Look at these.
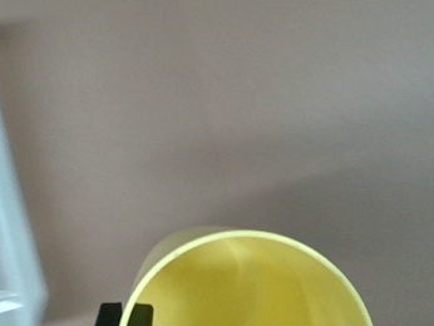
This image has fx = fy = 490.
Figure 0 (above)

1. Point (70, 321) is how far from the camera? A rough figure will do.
approximately 38 centimeters
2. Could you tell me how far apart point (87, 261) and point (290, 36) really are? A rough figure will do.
approximately 25 centimeters
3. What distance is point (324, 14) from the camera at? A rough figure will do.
approximately 42 centimeters
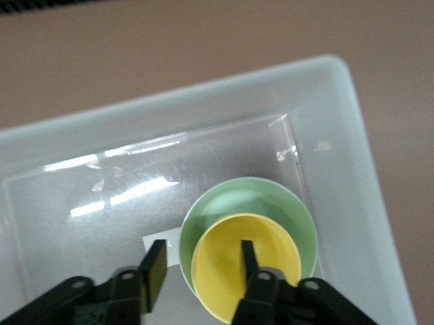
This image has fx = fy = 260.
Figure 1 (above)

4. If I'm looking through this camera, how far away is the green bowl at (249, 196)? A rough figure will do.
approximately 27 centimeters
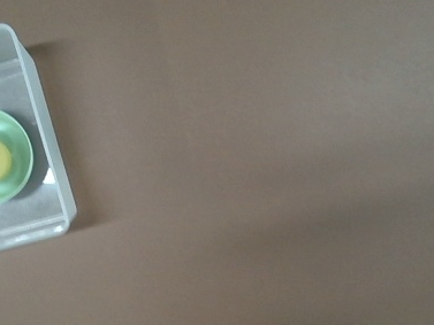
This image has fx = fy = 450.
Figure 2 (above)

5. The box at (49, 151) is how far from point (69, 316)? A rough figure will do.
approximately 24 centimeters
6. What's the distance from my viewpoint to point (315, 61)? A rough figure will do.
approximately 63 centimeters
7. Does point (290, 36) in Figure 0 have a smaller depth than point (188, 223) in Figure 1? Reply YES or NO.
NO
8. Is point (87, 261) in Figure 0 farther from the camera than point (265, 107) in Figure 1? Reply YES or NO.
YES
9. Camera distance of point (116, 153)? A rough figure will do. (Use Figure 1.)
approximately 27 centimeters
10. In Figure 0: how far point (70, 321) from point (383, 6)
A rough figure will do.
approximately 37 centimeters
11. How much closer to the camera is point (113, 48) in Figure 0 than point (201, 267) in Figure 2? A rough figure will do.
22 centimeters
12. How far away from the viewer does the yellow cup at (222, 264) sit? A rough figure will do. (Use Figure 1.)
approximately 23 centimeters
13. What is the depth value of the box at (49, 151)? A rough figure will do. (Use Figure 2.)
approximately 51 centimeters
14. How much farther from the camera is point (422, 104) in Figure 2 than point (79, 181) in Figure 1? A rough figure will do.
38 centimeters
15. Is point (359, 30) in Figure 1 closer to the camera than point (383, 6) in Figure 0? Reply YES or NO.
YES
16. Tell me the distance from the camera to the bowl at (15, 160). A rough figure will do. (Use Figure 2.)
approximately 54 centimeters
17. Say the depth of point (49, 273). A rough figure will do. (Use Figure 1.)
approximately 26 centimeters
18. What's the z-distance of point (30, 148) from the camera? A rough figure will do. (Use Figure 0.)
approximately 38 centimeters
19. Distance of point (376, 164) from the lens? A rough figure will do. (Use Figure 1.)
approximately 29 centimeters
